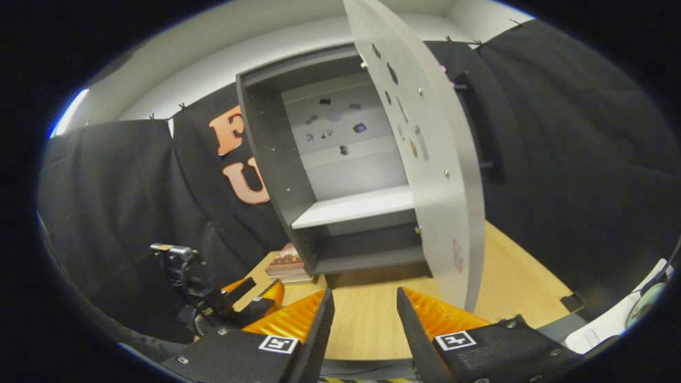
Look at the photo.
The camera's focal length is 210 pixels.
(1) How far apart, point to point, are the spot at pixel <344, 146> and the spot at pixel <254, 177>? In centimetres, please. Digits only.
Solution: 58.1
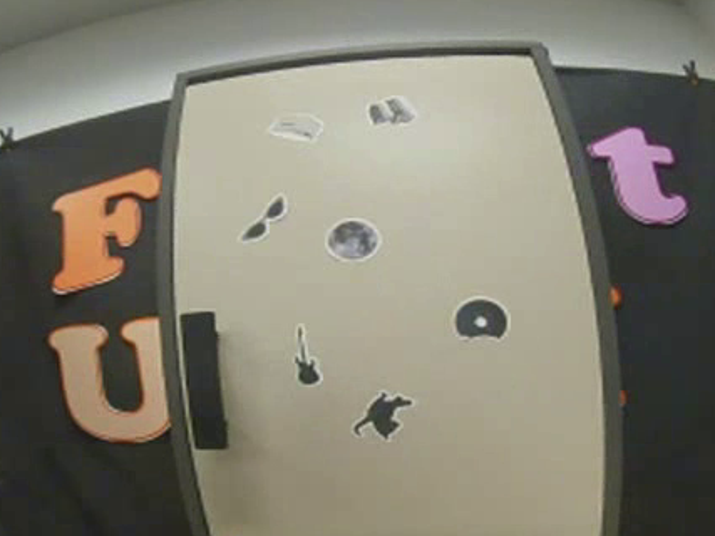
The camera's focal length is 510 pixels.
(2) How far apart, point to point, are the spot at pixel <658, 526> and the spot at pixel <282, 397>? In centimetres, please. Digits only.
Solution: 87.8
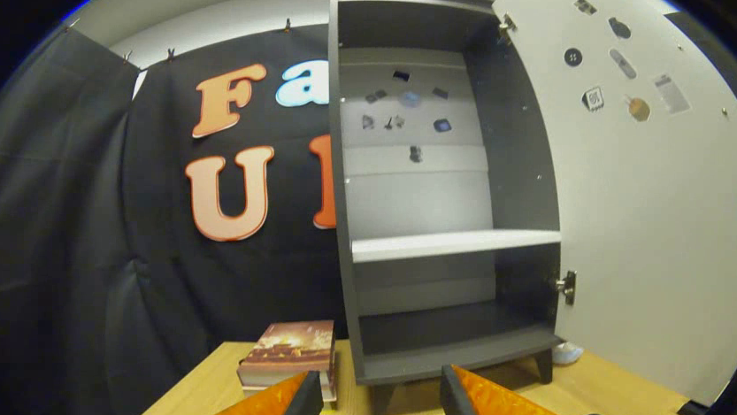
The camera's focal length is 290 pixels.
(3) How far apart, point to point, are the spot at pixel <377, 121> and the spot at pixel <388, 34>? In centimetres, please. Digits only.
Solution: 30.6
